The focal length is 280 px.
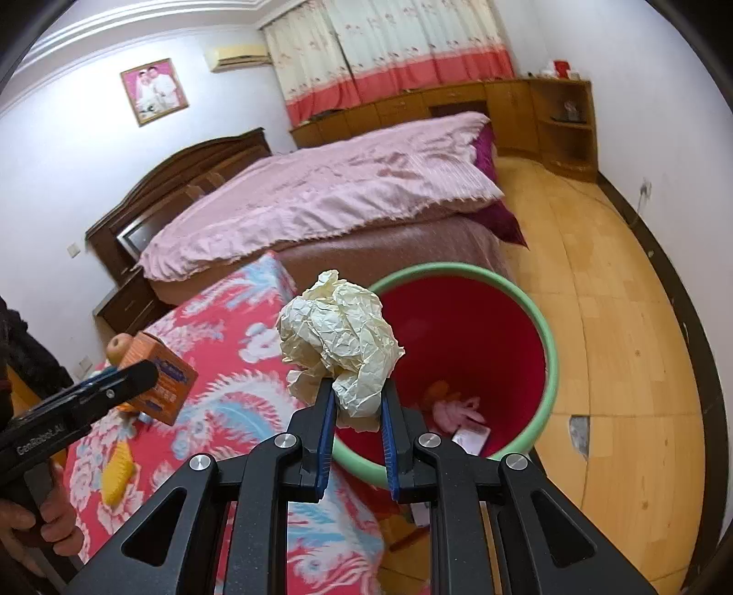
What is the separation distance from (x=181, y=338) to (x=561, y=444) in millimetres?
883

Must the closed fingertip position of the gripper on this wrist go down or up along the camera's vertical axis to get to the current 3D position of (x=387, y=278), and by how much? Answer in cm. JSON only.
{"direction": "up", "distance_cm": 7.8}

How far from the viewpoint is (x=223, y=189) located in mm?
1872

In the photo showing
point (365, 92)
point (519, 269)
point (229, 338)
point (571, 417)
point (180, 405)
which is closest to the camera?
point (180, 405)

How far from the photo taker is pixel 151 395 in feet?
0.467

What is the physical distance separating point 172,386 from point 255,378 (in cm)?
12.5

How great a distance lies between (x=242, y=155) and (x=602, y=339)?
3020 millimetres

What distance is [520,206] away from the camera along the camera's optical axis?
1.430 meters

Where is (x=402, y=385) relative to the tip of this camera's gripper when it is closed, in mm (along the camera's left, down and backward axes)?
(-68, 79, -312)

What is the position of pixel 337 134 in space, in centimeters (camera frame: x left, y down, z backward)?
(25.6, -202.2, -274.4)

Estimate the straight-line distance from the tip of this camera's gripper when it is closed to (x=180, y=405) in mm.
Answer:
130

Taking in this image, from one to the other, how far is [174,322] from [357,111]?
300.8cm

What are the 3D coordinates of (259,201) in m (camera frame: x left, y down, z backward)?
(0.517, -0.581, -1.321)

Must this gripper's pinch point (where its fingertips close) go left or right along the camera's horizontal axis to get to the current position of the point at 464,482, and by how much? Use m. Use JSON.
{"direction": "right", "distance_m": 0.025}

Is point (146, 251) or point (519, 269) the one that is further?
point (146, 251)

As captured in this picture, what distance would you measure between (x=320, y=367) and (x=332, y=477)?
4.59 inches

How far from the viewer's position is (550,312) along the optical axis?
0.850 m

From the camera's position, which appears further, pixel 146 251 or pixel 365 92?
pixel 365 92

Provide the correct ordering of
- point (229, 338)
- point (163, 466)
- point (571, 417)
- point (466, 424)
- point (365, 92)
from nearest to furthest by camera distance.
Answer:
1. point (163, 466)
2. point (229, 338)
3. point (466, 424)
4. point (571, 417)
5. point (365, 92)

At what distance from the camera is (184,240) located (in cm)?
127.2

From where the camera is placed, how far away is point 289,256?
806 millimetres

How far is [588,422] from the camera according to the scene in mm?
539

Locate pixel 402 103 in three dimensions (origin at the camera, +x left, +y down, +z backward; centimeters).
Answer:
(-43.4, -212.8, -226.6)

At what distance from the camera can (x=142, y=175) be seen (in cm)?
155.5

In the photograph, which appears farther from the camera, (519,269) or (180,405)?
(519,269)

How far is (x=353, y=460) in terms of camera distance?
0.636 feet

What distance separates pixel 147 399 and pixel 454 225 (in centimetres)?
62.0
